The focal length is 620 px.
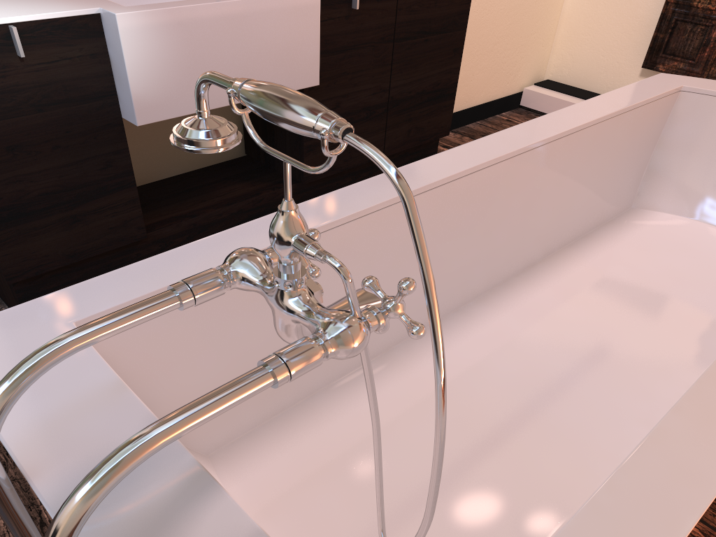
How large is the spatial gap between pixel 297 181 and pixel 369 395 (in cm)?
167

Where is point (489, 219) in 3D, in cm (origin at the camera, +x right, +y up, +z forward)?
(31, 17, 147)

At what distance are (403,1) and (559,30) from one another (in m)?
1.83

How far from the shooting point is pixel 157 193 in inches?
84.2

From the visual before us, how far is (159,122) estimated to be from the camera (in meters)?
2.15

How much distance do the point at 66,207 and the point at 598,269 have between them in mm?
1452

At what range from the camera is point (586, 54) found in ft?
11.6

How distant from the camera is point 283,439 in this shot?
46.1 inches

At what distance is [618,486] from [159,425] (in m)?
0.48

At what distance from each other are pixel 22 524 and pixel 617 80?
363cm

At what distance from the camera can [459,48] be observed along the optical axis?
2.48 m

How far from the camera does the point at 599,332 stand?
1.47 meters

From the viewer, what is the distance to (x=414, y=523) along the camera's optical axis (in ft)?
3.43

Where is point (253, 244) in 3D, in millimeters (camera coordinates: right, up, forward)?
(-171, 80, 1012)

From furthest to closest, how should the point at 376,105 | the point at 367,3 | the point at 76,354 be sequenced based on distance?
the point at 376,105 → the point at 367,3 → the point at 76,354

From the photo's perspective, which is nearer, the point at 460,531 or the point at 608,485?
the point at 608,485

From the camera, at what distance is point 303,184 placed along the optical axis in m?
2.25

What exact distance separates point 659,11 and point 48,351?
3.51m

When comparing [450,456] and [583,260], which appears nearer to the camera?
[450,456]

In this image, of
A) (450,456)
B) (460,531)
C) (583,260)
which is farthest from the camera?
(583,260)

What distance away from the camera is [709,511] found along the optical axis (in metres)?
1.45

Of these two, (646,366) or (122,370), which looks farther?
(646,366)

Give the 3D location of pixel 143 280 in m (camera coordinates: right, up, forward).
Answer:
(-0.32, 0.02, 0.92)
